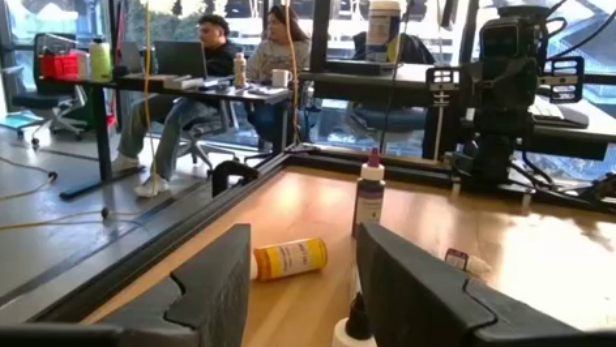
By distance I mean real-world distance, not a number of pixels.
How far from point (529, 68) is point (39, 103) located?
5004mm

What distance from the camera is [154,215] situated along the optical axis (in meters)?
2.74

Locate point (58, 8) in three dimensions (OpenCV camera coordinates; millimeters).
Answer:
(-2544, -1682, 4034)

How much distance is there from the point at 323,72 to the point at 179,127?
2.41 meters

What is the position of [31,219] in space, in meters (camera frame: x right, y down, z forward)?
(-1.769, 0.299, 2.546)

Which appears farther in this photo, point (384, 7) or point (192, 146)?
point (192, 146)

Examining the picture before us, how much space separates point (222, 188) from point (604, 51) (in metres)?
2.88

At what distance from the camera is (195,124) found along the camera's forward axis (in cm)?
358.5

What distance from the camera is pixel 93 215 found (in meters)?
2.66

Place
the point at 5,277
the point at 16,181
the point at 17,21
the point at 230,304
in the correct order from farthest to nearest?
the point at 17,21
the point at 16,181
the point at 5,277
the point at 230,304

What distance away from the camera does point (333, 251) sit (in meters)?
0.53

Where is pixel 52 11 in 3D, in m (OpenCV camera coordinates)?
(-2.618, -1.668, 4.060)

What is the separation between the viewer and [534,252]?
563 mm

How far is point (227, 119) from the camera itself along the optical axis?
3658 mm

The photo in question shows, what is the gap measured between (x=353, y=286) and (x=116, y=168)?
3433 mm

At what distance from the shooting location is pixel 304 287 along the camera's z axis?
447mm

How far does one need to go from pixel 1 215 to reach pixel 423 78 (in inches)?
107.93

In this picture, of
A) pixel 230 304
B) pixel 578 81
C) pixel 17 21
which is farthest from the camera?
pixel 17 21

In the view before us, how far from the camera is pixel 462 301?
6.8 centimetres

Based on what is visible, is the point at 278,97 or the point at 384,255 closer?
the point at 384,255

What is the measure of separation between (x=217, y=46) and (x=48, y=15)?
2.44 meters

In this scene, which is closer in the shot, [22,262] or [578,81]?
[578,81]

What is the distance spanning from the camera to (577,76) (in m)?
0.54
